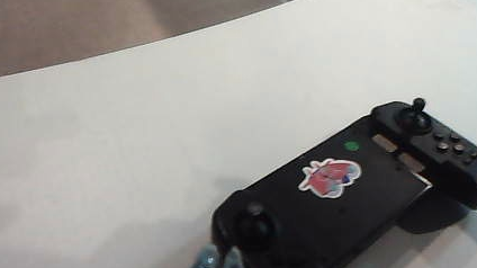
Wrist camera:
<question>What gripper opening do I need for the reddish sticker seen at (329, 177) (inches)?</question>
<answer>Around 1.5 in.</answer>
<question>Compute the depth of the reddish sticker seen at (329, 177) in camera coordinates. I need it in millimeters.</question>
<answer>Around 361 mm.</answer>
